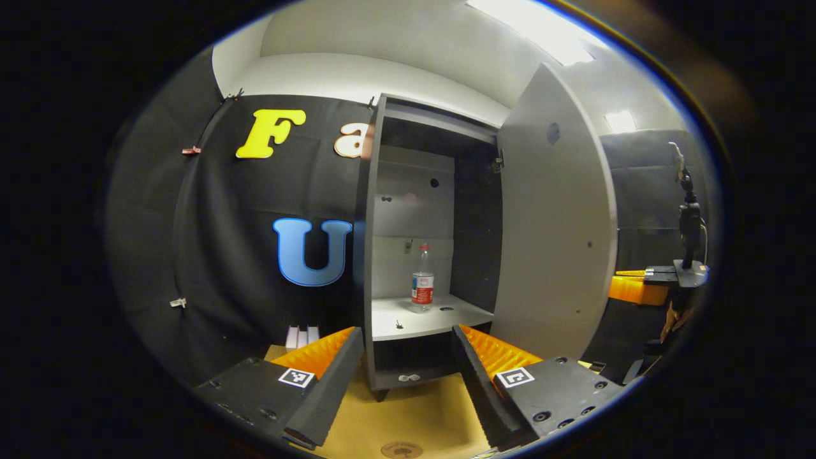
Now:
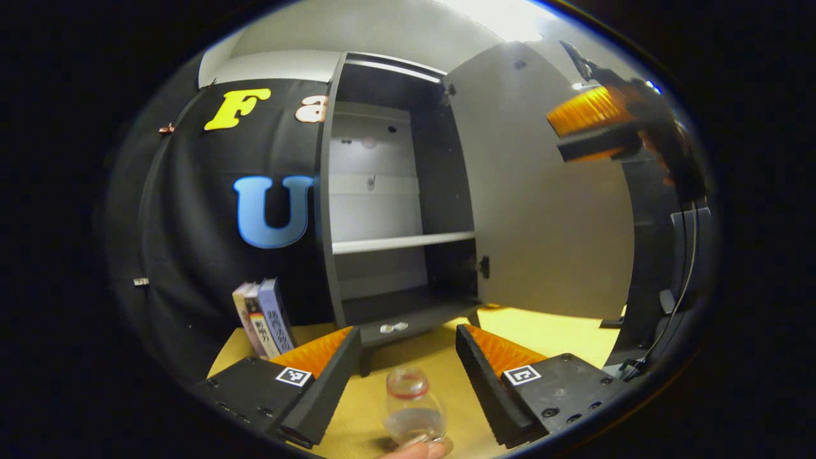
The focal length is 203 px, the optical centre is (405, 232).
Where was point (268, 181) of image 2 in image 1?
[307, 224]
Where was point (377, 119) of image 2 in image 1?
[419, 169]
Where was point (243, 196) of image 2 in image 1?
[283, 237]
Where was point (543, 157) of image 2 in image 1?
[568, 281]
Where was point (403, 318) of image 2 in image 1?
[419, 371]
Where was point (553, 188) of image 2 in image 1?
[563, 310]
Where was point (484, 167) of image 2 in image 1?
[515, 263]
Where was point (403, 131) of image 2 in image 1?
[445, 184]
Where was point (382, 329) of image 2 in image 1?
[400, 378]
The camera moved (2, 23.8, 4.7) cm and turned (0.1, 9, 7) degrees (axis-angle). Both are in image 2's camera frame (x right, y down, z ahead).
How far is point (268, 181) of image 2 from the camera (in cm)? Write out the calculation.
Same point in image 1: (307, 224)
Lens distortion: too large to triangulate
Estimated depth ≈ 62.5 cm
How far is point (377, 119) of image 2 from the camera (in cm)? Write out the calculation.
Same point in image 1: (419, 169)
Lens distortion: too large to triangulate
Estimated depth ≈ 68.4 cm
